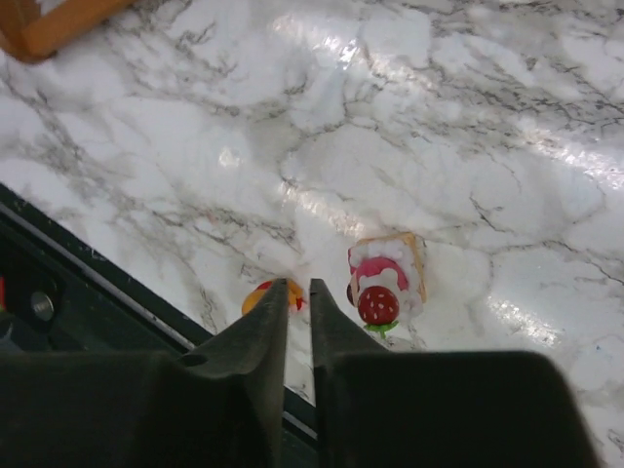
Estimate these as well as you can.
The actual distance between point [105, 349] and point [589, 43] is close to 0.437 m.
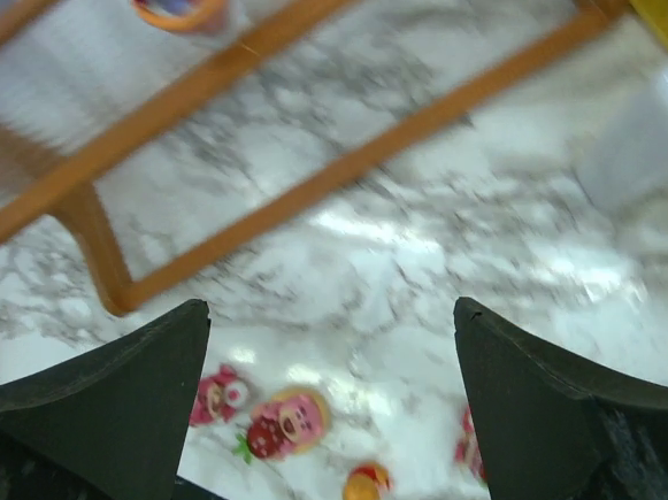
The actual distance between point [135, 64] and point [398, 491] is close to 0.482 m.
